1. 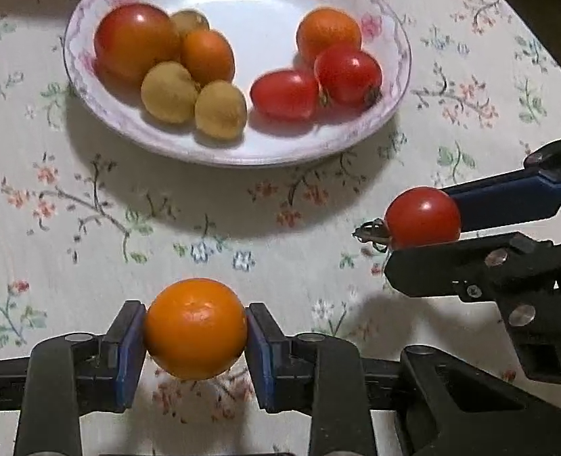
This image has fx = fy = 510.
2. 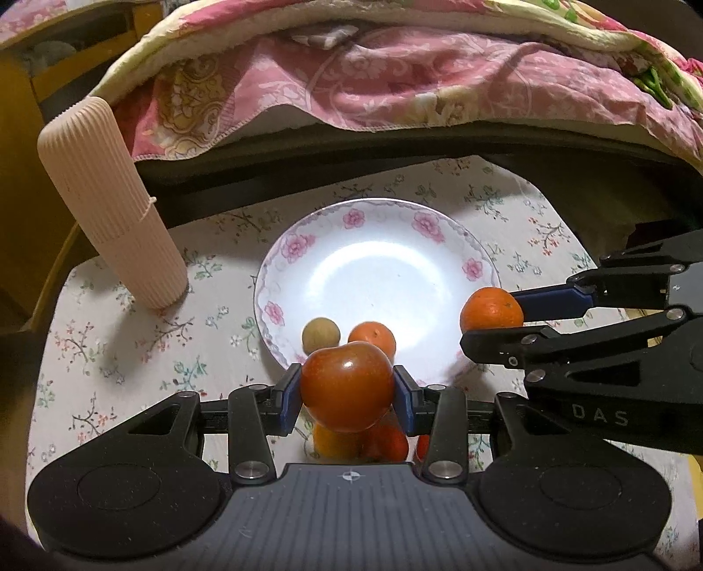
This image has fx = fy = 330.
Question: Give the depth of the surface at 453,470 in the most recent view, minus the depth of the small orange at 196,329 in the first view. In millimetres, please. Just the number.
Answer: -68

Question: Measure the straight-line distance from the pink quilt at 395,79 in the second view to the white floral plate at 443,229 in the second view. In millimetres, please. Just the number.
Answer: 142

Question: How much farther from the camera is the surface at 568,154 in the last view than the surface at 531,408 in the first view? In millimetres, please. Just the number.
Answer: 262

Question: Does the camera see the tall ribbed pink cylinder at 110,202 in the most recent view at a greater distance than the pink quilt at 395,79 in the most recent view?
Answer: no

